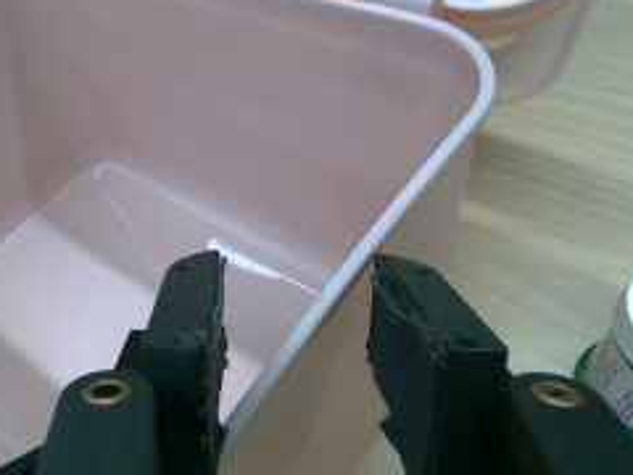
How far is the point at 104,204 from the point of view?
0.940ft

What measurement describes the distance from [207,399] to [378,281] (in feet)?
0.117

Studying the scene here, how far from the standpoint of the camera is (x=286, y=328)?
0.780 feet

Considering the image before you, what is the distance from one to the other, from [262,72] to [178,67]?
0.142ft

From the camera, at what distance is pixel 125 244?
0.270m

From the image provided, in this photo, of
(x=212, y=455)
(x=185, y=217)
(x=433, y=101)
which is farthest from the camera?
(x=185, y=217)

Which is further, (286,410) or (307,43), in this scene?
(307,43)

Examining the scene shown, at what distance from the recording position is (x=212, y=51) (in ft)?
0.687

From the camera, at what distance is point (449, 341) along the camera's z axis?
0.074 metres

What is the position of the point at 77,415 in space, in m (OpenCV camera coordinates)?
(-0.027, 0.020, 0.061)

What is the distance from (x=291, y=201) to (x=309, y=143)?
36 millimetres

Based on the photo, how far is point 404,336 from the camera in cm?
8.4

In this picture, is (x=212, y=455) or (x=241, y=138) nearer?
(x=212, y=455)

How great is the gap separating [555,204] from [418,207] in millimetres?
184

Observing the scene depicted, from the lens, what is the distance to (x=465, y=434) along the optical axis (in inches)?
2.97

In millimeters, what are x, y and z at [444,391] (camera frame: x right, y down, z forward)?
(16, 19, 74)

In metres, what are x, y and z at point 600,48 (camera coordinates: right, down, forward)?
(0.152, -0.102, 0.334)

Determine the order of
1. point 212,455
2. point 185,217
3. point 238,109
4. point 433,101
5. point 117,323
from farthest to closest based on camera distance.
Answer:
1. point 185,217
2. point 117,323
3. point 238,109
4. point 433,101
5. point 212,455

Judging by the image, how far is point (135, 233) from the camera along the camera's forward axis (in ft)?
0.897

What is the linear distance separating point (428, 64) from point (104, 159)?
203mm

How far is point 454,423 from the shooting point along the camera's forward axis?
0.246 ft

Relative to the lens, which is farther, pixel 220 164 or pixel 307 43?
pixel 220 164

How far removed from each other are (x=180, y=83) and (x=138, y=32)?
25mm
